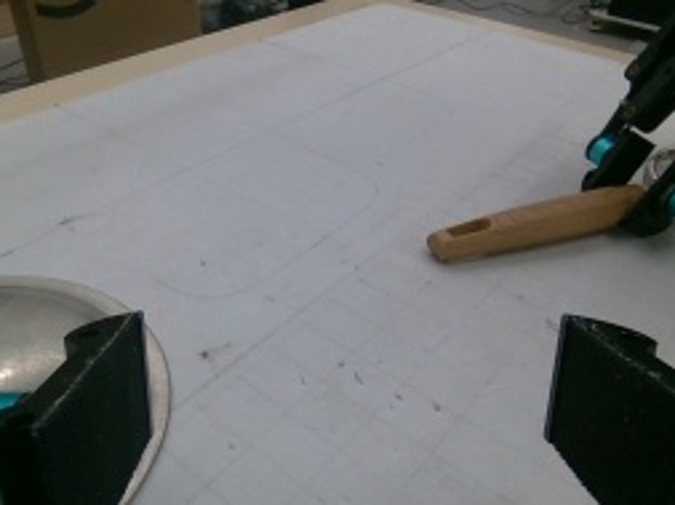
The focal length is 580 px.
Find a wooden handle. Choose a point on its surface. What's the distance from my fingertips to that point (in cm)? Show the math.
Where the fingertips would meet: pixel (343, 359), depth ≈ 11.4 cm
Wooden handle: pixel (534, 223), depth ≈ 27.8 cm
Ahead = object depth - fingertip depth = 27.8 - 11.4 = 16.4 cm
Right of the fingertips ≈ 10.6 cm
Down from the fingertips ≈ -5.4 cm
Straight-line distance = √(ahead² + right² + down²) = √(16.4² + 10.6² + (-5.4)²) = 20.3 cm
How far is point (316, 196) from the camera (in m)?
0.321
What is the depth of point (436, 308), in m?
0.254
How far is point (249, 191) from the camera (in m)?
0.322
